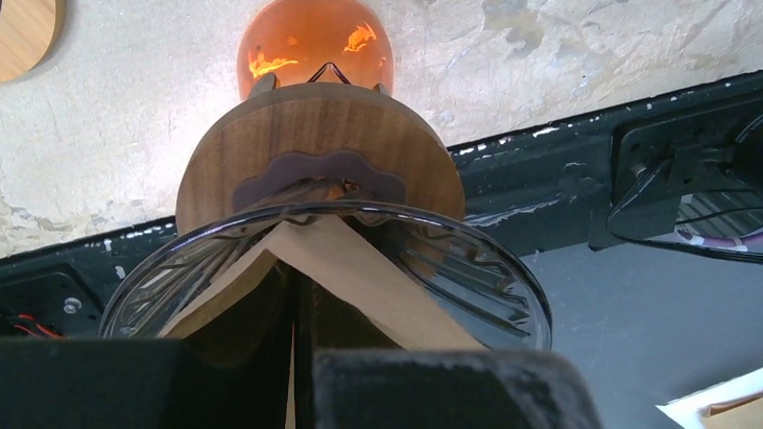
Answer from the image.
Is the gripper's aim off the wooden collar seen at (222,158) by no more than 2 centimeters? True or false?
false
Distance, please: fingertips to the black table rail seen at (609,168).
around 11 inches
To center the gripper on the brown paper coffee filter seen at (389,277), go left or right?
right
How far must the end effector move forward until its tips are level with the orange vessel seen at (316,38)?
around 5 inches
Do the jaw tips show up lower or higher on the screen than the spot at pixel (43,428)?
higher
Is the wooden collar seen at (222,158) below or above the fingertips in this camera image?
above
